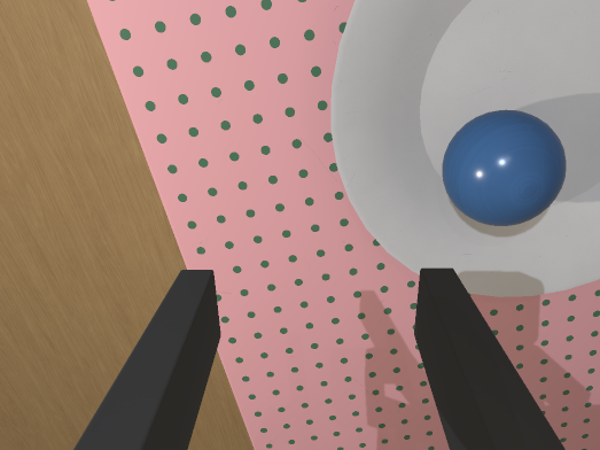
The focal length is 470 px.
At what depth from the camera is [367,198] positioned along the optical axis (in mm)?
248

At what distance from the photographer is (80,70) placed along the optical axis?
3.609ft

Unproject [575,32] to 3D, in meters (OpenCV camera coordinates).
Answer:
(0.138, -0.096, 0.227)

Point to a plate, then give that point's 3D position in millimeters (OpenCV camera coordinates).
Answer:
(537, 59), at (121, -85, 233)

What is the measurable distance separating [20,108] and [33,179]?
0.591 ft

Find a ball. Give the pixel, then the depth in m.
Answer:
(504, 168), 0.200 m

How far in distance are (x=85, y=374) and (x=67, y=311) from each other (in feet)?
0.802

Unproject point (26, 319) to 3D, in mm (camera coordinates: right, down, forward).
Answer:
(-803, 279, 1403)

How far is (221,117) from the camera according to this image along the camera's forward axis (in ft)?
0.811

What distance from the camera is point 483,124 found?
0.694ft

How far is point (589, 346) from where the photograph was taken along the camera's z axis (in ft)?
1.054

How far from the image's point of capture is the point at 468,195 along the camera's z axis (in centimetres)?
21.4

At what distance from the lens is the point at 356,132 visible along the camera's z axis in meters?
0.234

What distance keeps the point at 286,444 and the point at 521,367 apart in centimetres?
18.4

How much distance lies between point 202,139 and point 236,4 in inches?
2.74

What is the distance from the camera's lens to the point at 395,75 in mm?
229
